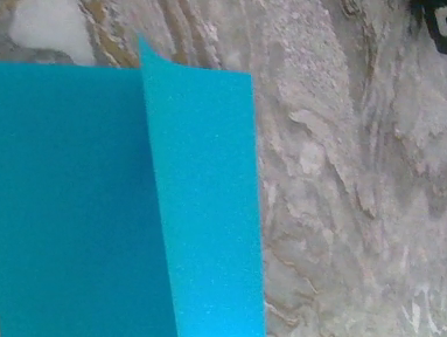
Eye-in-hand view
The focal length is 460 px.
Prompt: Estimate depth: the paper at (109, 224). (Unit: centimetres)
Response: 10.5

Prompt: Length of the straight line joining the paper at (109, 224) and the point at (354, 174)? (Unit: centimetres)
Response: 17.2

Prompt: Along the viewing direction, how far away is the point at (150, 310)? (Unit: centimetres)
Response: 11.4

Prompt: I need to know: is the point at (1, 251) over 20cm from the camera? Return a boolean.
Response: False

